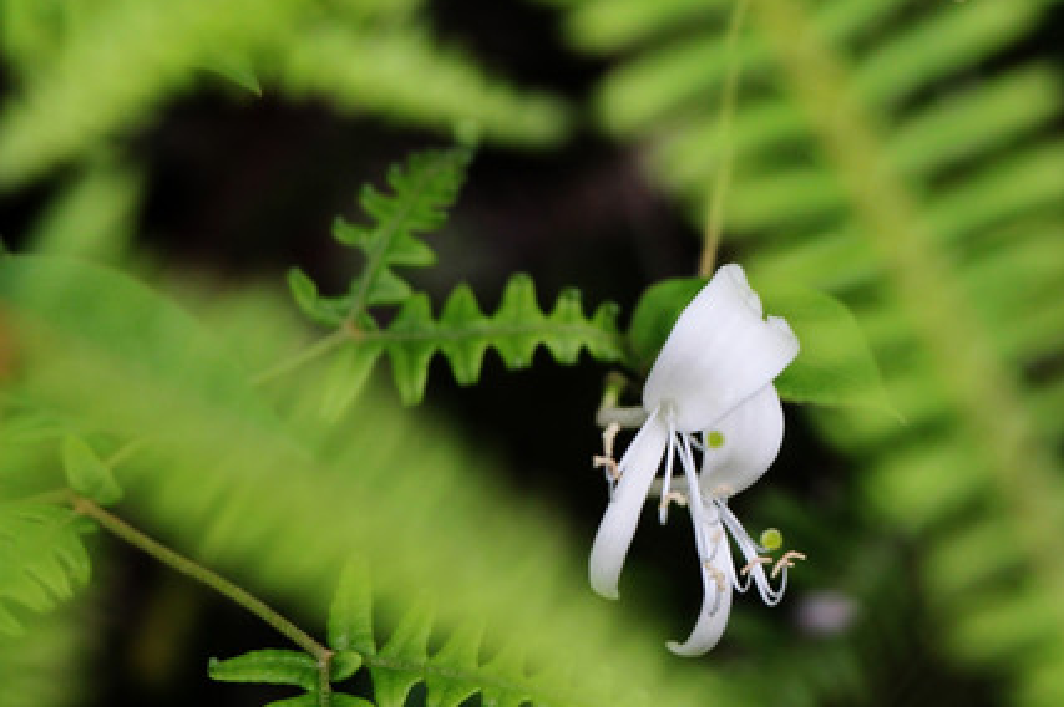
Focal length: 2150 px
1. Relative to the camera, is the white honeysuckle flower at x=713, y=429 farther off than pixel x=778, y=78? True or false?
true
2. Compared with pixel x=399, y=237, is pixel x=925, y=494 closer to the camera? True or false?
true
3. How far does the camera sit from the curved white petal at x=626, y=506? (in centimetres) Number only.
23.6
